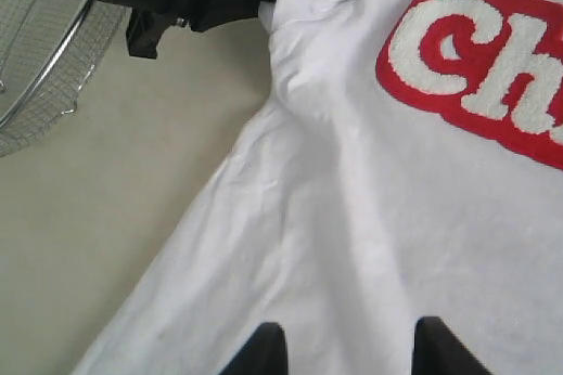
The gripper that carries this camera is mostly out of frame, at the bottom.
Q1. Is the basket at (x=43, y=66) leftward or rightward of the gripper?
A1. Left

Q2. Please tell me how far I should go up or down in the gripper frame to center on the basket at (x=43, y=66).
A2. Up by 35 millimetres

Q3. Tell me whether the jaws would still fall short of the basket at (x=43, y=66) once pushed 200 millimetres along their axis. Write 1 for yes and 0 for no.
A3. 1

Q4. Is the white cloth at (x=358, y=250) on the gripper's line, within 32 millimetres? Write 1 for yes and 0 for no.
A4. 0

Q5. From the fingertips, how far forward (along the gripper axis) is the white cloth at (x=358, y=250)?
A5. 175 millimetres

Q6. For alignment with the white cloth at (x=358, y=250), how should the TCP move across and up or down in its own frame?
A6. Right by 9 millimetres, then down by 52 millimetres

